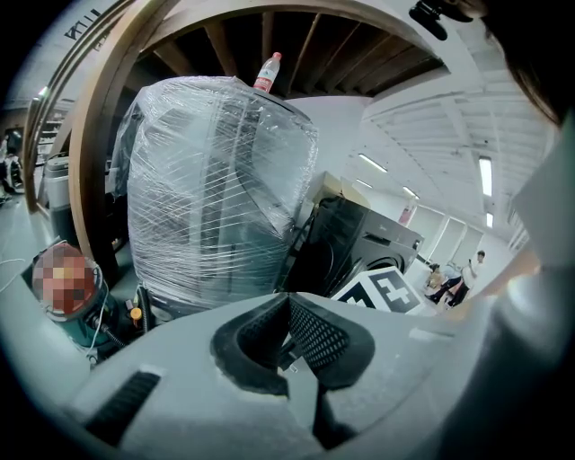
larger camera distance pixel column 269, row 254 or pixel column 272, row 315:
pixel column 269, row 254
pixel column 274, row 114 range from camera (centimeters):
31.6
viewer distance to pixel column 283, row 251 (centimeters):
52.6
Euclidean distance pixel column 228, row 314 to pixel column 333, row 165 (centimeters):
211.4
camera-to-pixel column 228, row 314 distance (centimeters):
7.4
